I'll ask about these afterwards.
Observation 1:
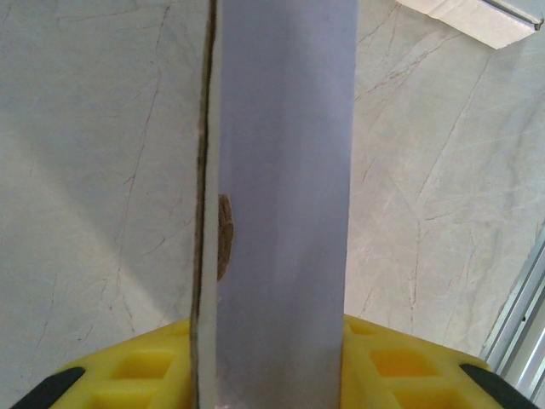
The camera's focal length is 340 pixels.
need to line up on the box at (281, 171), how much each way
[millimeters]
Right 2 mm / up 50 mm.
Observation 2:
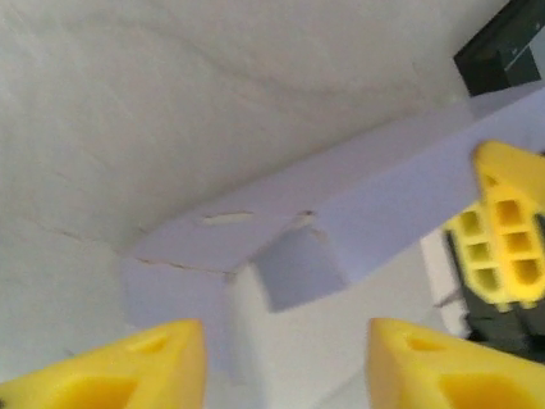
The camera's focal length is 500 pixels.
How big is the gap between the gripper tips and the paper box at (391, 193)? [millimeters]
101 mm.
